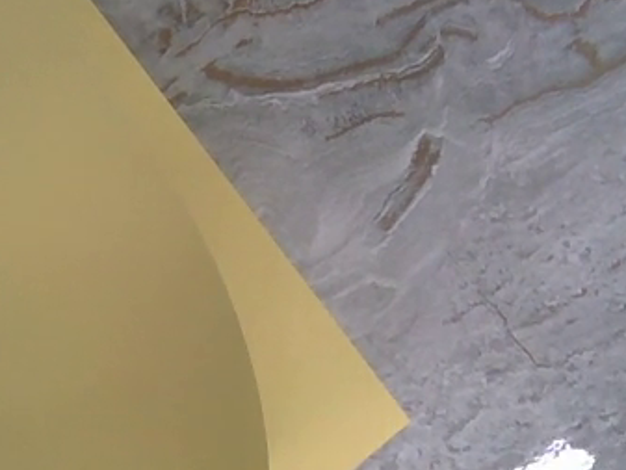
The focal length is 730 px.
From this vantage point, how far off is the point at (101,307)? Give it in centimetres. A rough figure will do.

Its depth is about 14 centimetres.

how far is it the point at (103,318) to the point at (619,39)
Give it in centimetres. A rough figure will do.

Around 13 centimetres.

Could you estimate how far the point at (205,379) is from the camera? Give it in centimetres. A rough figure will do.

That's 15 centimetres.

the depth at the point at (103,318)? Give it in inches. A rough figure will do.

Approximately 6 inches.

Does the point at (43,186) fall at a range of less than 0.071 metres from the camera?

no

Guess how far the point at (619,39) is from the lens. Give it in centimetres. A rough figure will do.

It's about 18 centimetres away.

